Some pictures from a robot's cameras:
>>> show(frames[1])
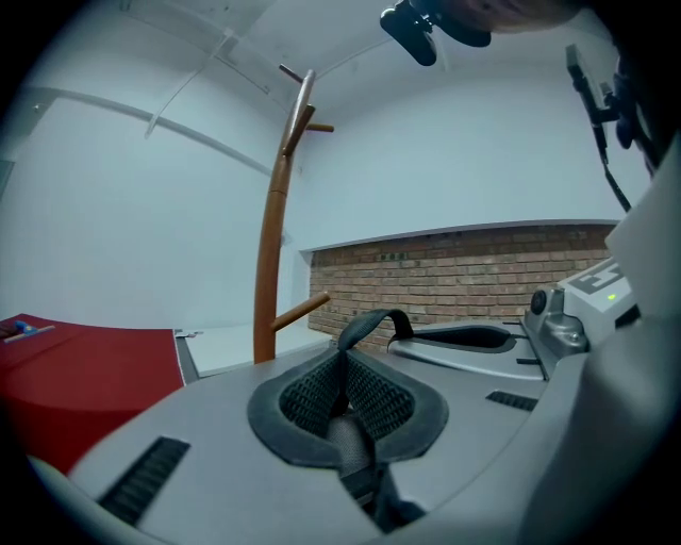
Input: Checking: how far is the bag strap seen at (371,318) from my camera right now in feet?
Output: roughly 0.4 ft
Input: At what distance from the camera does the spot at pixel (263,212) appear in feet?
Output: roughly 4.2 ft
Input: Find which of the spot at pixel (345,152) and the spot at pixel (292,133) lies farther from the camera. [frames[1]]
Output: the spot at pixel (345,152)
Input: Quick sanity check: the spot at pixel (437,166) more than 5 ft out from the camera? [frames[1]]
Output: no
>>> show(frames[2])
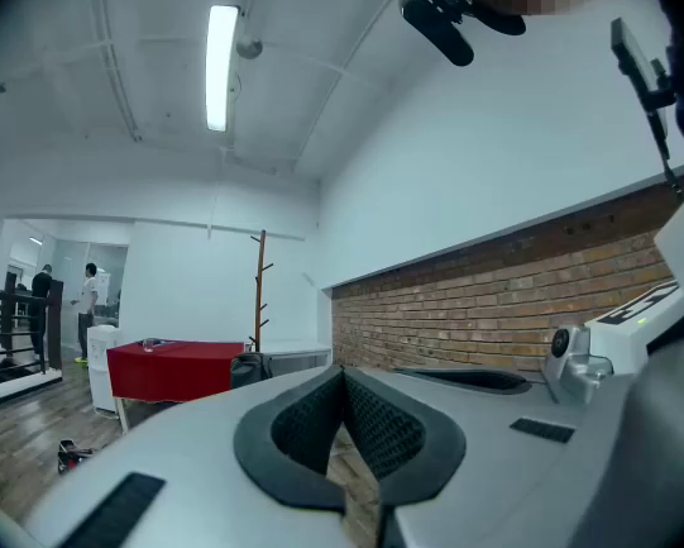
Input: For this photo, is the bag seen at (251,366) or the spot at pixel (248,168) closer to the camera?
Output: the bag seen at (251,366)
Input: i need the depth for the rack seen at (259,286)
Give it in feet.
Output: roughly 4.1 ft
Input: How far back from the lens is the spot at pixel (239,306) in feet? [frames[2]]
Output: roughly 6.8 ft
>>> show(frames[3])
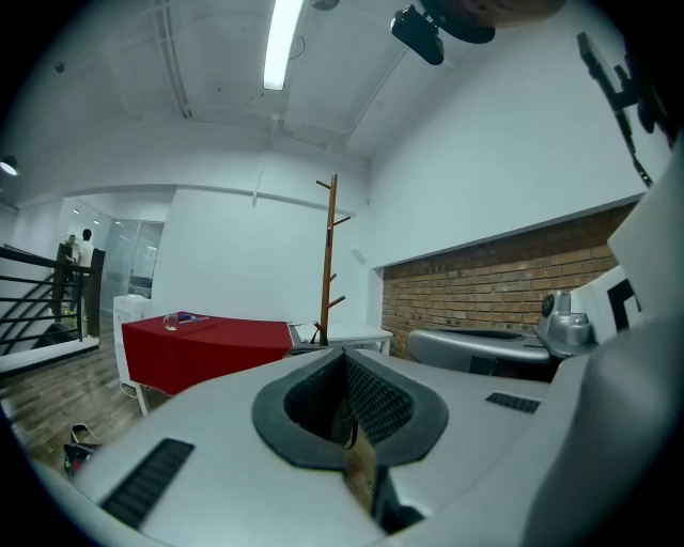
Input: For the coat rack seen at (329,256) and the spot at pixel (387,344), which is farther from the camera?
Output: the spot at pixel (387,344)
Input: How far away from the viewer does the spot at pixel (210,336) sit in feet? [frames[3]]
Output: roughly 2.6 ft
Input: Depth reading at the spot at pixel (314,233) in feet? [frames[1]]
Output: roughly 4.5 ft
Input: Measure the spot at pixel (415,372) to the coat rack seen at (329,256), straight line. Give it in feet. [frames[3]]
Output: roughly 2.2 ft
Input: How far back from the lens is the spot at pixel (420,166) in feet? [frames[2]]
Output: roughly 3.5 ft
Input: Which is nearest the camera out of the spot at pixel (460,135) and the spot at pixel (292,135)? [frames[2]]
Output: the spot at pixel (460,135)
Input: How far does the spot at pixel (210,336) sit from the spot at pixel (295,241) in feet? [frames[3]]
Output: roughly 4.0 ft
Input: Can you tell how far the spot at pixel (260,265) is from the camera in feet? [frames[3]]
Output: roughly 5.2 ft
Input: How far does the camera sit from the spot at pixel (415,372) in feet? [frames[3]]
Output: roughly 0.2 ft
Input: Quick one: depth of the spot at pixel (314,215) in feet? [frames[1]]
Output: roughly 4.6 ft
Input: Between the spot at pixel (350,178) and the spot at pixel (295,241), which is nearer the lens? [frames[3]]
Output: the spot at pixel (295,241)
